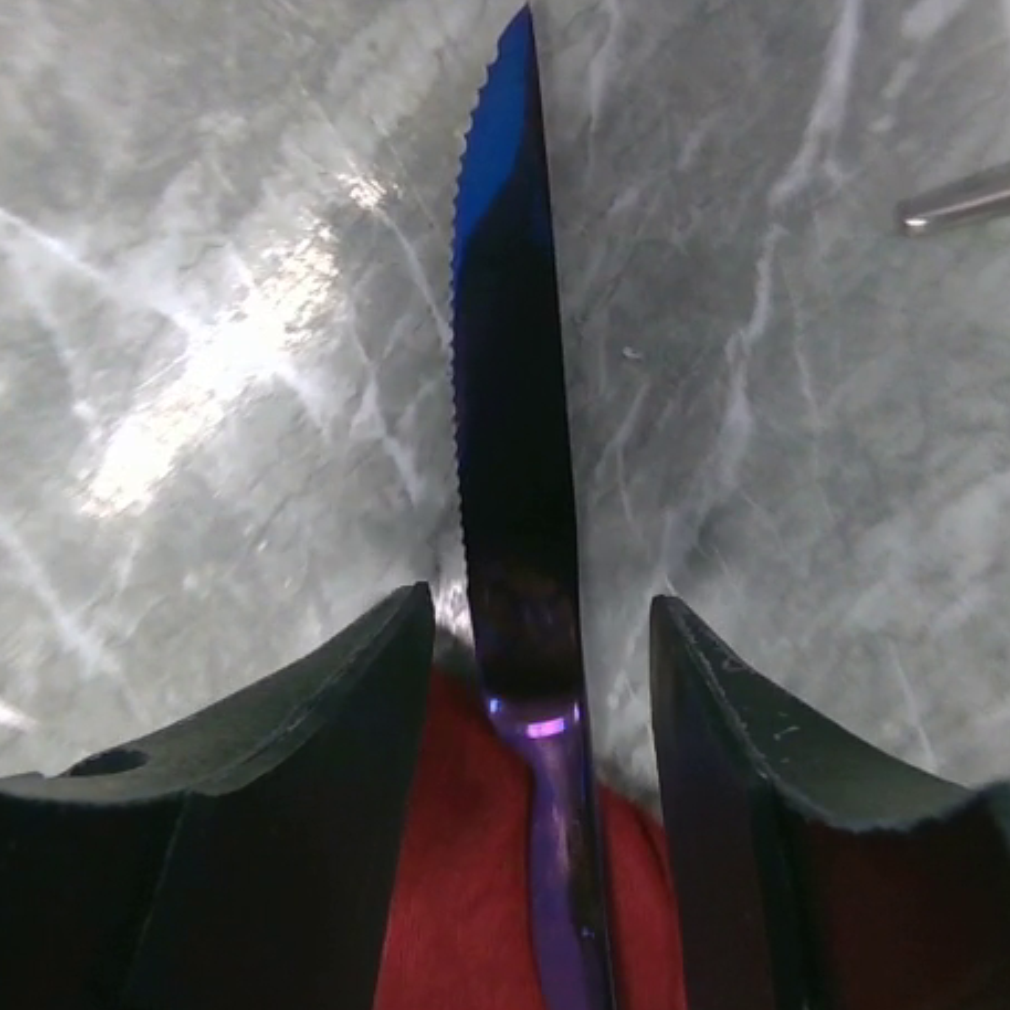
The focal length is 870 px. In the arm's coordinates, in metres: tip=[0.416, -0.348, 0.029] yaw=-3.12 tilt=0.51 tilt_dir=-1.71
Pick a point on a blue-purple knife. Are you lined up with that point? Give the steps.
Blue-purple knife: at (511, 383)
Where the gripper would land: (538, 598)
Error right in the image ≈ -0.004 m
Error up in the image ≈ 0.039 m
Image right, in the arm's axes = (cos(yaw), sin(yaw)) = (cos(-3.12), sin(-3.12)) = (-1.000, -0.022)
Image up, in the arm's axes = (-sin(yaw), cos(yaw)) = (0.022, -1.000)
Move = error right × image right + error up × image up = -0.004 × (-1.000, -0.022) + 0.039 × (0.022, -1.000) = (0.005, -0.039) m
New position = tip + move = (0.416, -0.348) + (0.005, -0.039) = (0.421, -0.387) m
Distance to move = √(0.005² + (-0.039)²) = 0.039 m
Lined up (within 0.02 m)? 0.039 ≥ 0.02, so no
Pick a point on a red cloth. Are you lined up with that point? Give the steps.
Red cloth: at (456, 964)
Where the gripper would land: (538, 598)
Error right in the image ≈ -0.018 m
Error up in the image ≈ -0.078 m
Image right, in the arm's axes = (cos(yaw), sin(yaw)) = (cos(-3.12), sin(-3.12)) = (-1.000, -0.022)
Image up, in the arm's axes = (-sin(yaw), cos(yaw)) = (0.022, -1.000)
Move = error right × image right + error up × image up = -0.018 × (-1.000, -0.022) + (-0.078) × (0.022, -1.000) = (0.016, 0.078) m
New position = tip + move = (0.416, -0.348) + (0.016, 0.078) = (0.432, -0.270) m
Distance to move = √(0.016² + 0.078²) = 0.080 m
Lined up (within 0.02 m)? 0.080 ≥ 0.02, so no
